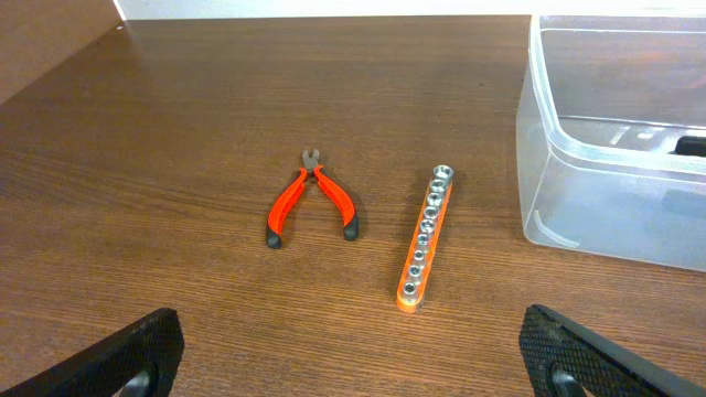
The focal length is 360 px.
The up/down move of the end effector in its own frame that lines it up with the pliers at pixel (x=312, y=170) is 46 mm down.
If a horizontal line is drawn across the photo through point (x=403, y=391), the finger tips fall above it.
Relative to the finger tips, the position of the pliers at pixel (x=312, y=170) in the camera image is higher.
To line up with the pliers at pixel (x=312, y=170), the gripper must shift left.
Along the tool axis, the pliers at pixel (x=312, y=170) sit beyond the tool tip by 229 mm.
